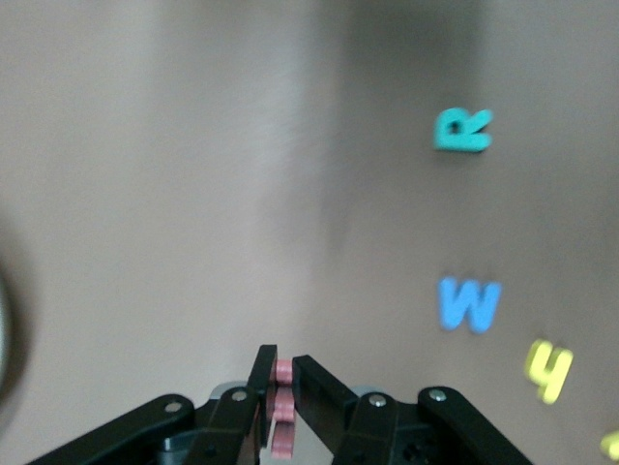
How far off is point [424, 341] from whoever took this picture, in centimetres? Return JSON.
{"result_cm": 24.7}
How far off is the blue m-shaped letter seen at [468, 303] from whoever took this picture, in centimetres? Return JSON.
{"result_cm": 24.1}
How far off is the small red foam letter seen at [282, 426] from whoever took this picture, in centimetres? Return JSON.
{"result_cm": 14.0}
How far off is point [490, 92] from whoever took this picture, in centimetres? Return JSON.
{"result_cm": 25.0}
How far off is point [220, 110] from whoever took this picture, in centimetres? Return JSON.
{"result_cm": 25.2}
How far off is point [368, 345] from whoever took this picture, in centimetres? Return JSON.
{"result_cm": 24.7}
